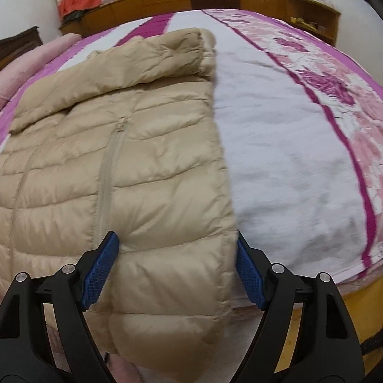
Given the sleeve at (116, 77) and the bedspread at (279, 153), return the one closer to the camera. Answer: the bedspread
Kindly provide the distance between the bedspread at (279, 153) and the sleeve at (116, 77). (in cm) A rough figure will do. Answer: 22 cm
what's the gap in depth from the spot at pixel (67, 270) to the spot at pixel (33, 122)
(in cm) A rough figure will do. Answer: 15 cm
Work out how far the spot at pixel (83, 244) is from the camera's viewpoint. (in cm) A rough figure will do. Answer: 10 cm
Tell me how far it is between the spot at pixel (55, 262) and the spot at pixel (83, 244). (in cm) A rough figure will do. Answer: 3 cm
what depth is the spot at pixel (55, 262) at
(in cm) A rough figure will do. Answer: 10 cm
How far away from the viewer does the spot at pixel (237, 269) sit, in cm? A rough figure will do. Answer: 10 cm
